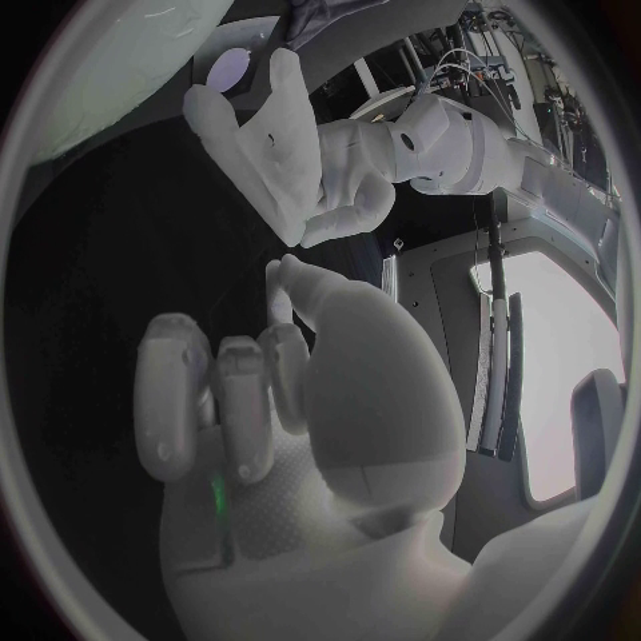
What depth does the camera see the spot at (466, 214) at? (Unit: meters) 1.82 m
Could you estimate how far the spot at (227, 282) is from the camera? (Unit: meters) 0.57 m
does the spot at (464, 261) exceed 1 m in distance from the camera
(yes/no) yes
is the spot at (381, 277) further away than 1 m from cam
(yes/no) yes
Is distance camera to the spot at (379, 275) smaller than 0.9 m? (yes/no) no
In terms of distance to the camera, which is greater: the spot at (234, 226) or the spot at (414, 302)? the spot at (414, 302)
